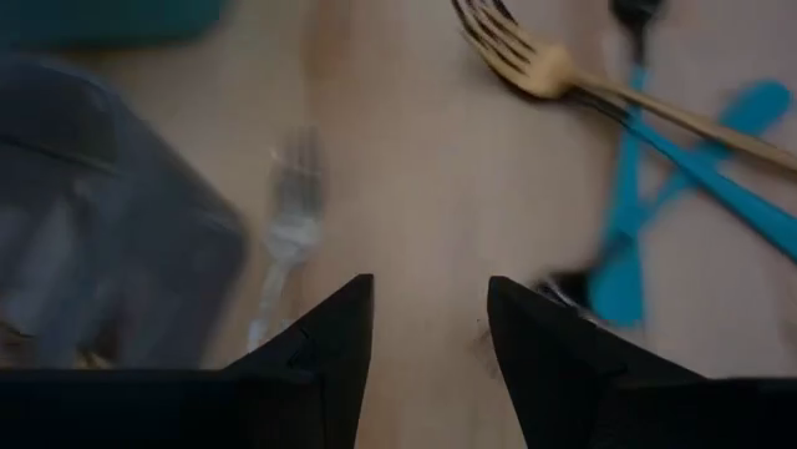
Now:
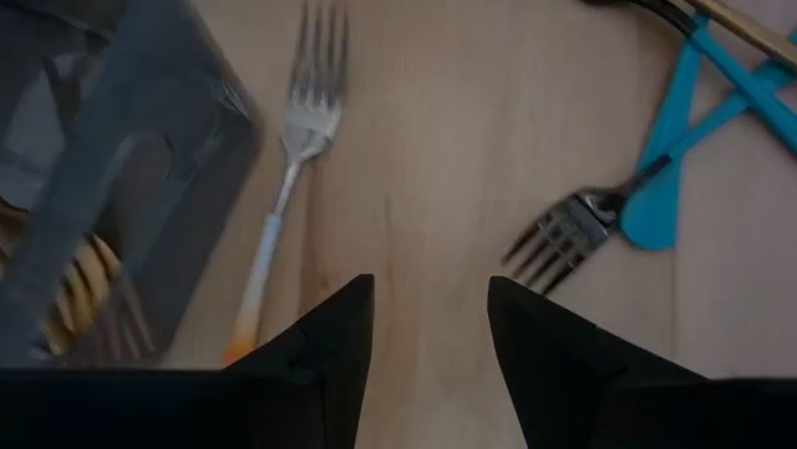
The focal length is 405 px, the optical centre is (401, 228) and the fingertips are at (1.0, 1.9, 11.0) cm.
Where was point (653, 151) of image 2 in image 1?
[609, 228]
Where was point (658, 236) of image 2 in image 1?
[626, 313]
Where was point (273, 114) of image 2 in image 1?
[256, 225]
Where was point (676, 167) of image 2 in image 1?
[634, 243]
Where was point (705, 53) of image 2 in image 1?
[642, 138]
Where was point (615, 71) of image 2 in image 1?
[564, 160]
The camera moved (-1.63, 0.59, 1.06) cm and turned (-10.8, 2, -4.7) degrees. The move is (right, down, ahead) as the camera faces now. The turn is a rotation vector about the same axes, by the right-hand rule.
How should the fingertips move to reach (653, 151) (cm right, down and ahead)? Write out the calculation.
Match in image 1: (609, 228)
Lens distortion: small
Without the rotation = (609, 228) rotated by (10.8, -2, 4.7) degrees = (597, 168)
Disparity in x = 597 - 653 = -56 px
Pixels from centre = 597 - 401 = 196 px
Depth = (focal length * move right - pixels from centre * move ahead) / disparity = (405 * (-1.63) - 196 * 1.06) / (-56) = (-660.15 - 207.76) / (-56) = -867.91 / (-56) = 15.5 cm
Right of the camera: about 9.8 cm
Down from the camera: about -3.0 cm
Offset = (right, down, depth) - fingertips = (9.8, -3.0, 15.5) - (1.0, 1.9, 11.0) = (8.8, -4.9, 4.5) cm
If I closed now, would that point be between the fingertips? no
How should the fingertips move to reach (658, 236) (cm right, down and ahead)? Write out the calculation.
Match in image 1: (626, 313)
Lens distortion: small
Without the rotation = (626, 313) rotated by (10.8, -2, 4.7) degrees = (598, 251)
Disparity in x = 598 - 658 = -60 px
Pixels from centre = 598 - 401 = 197 px
Depth = (focal length * move right - pixels from centre * move ahead) / disparity = (405 * (-1.63) - 197 * 1.06) / (-60) = (-660.15 - 208.82) / (-60) = -868.97 / (-60) = 14.5 cm
Right of the camera = (x - centre x) * depth / focal length = (658 - 401) * 14.5 / 405 = 9.2 cm
Down from the camera = (y - centre y) * depth / focal length = (236 - 228) * 14.5 / 405 = 0.3 cm
Offset = (right, down, depth) - fingertips = (9.2, 0.3, 14.5) - (1.0, 1.9, 11.0) = (8.2, -1.6, 3.5) cm
If I closed now, would that point be between the fingertips? no
